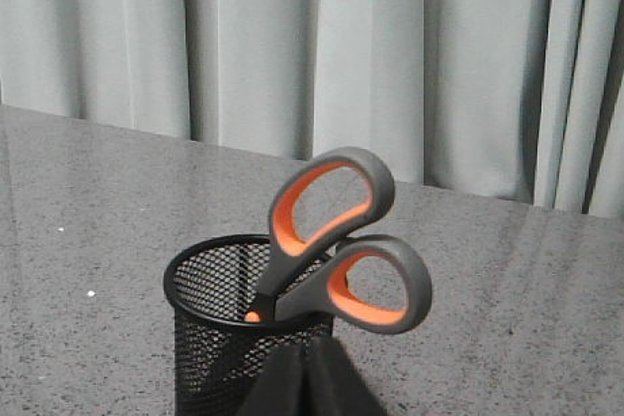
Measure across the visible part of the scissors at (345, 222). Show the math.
Actual span ≈ 6.5 cm
Edges: (337, 314), (352, 148)
Span in pixels = √((352 - 337)² + (314 - 148)²) = 167 px
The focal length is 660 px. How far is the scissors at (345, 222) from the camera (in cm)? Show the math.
Distance = focal length · actual span / span in pixels = 660 · 6.5 / 167 = 25.7 cm
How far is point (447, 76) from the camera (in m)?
0.71
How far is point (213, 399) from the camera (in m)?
0.31
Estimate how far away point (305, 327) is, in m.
0.29
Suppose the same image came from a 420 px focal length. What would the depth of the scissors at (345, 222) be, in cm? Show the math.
Distance = focal length · actual span / span in pixels = 420 · 6.5 / 167 = 16.3 cm
